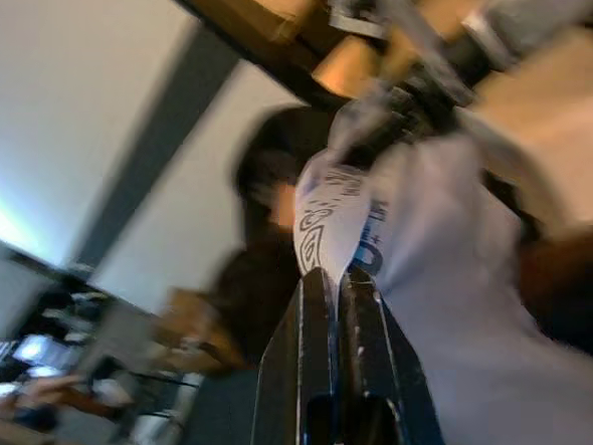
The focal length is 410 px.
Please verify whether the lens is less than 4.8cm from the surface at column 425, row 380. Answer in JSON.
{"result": false}
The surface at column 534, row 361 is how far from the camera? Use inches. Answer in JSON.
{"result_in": 6.5}
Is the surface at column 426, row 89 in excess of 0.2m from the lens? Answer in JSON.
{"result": true}
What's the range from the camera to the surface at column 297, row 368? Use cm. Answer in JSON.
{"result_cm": 7.2}
